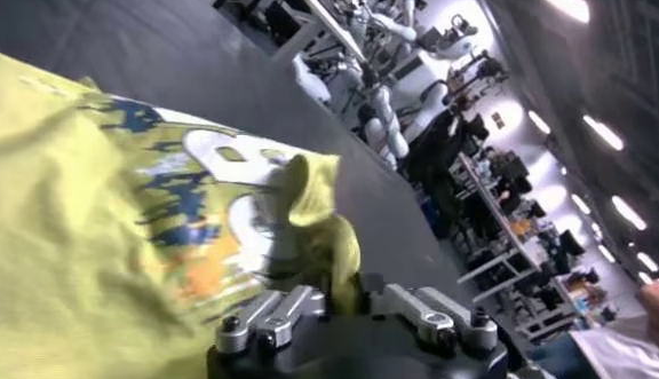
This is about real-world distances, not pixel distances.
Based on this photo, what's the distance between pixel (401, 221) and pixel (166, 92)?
45.8 centimetres.
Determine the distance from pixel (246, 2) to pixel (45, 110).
354.2 centimetres.
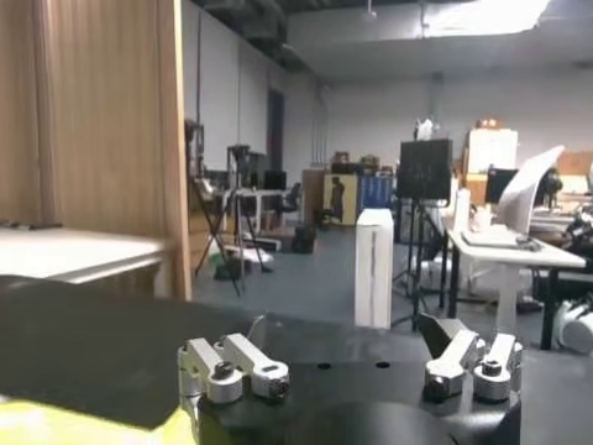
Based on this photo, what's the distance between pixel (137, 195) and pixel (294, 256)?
348.5 centimetres.
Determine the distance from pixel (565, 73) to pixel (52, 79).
757.9 centimetres.
